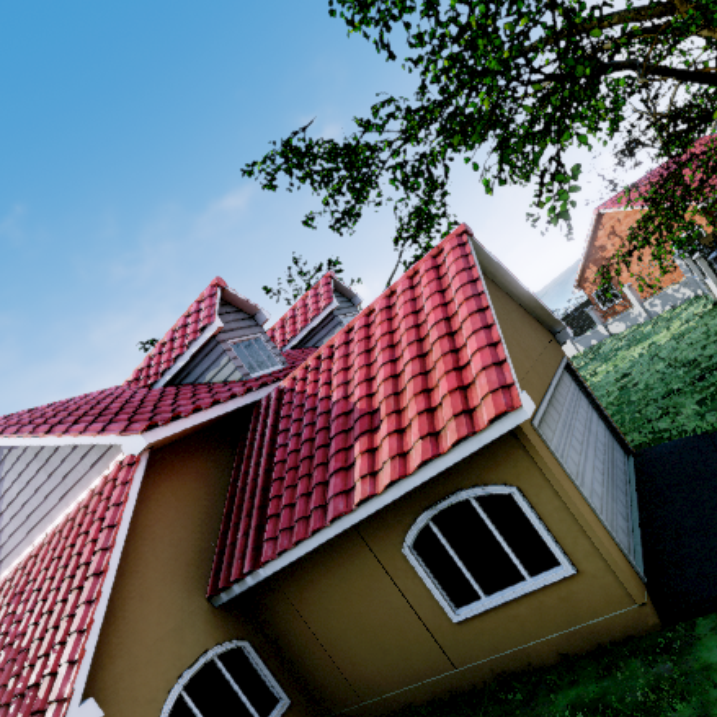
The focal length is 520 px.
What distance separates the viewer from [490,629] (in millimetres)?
6951

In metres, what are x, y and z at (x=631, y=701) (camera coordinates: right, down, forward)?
(3.00, 3.76, 5.19)

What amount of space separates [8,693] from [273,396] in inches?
259

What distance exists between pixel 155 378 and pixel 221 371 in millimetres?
2084

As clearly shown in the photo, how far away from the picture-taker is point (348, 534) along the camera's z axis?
7716mm

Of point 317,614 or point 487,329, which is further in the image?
point 317,614

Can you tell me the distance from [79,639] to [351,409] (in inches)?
196

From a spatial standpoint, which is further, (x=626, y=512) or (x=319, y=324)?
(x=319, y=324)

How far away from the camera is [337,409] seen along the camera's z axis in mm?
8700

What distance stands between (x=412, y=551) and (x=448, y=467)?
58.2 inches

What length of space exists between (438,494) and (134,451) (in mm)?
5408

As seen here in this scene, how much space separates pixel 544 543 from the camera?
645 cm

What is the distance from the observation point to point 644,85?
1635 inches

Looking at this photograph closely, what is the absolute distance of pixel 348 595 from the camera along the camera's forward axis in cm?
792

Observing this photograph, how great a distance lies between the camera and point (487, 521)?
672 cm

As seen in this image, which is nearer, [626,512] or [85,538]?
[626,512]

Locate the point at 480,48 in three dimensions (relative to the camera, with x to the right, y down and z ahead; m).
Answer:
(1.87, -4.62, 8.49)

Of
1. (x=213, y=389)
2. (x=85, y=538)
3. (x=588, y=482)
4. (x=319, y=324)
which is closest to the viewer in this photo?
(x=588, y=482)

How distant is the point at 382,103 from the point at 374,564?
10824mm

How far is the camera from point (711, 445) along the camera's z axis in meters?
9.73

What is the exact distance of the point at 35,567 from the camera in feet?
33.1

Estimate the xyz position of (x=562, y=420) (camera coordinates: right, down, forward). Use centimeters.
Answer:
(339, 105, 847)

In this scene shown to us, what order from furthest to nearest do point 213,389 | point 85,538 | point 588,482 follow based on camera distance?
point 213,389 > point 85,538 > point 588,482
